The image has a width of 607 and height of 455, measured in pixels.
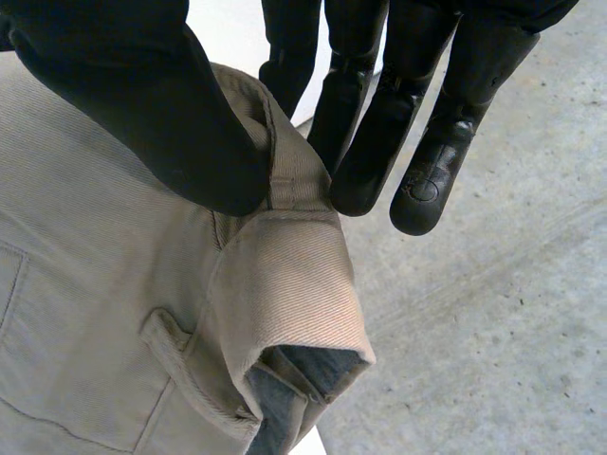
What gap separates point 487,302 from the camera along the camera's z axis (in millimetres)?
653

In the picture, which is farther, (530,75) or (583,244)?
(530,75)

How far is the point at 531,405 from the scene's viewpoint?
569 mm

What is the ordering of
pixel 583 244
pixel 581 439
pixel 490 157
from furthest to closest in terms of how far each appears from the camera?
pixel 490 157 > pixel 583 244 > pixel 581 439

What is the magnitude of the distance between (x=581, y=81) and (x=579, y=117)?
8.6 centimetres

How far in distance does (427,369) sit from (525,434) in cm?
16.3

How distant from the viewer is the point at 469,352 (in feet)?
2.078

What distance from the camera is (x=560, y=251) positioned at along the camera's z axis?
639mm

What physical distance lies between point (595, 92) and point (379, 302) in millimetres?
590

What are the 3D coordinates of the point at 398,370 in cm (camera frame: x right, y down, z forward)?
(17.7, 26.2, 66.8)

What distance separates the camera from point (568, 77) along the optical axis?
759 millimetres

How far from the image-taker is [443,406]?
617 mm

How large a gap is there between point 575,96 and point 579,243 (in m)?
0.315

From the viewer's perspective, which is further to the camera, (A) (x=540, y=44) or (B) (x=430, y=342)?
(A) (x=540, y=44)

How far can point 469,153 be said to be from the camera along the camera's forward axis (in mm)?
782

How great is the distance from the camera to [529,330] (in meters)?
0.611

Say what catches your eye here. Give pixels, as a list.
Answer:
- waistband (285, 275)

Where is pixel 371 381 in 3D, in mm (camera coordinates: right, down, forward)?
(130, 287, 680)
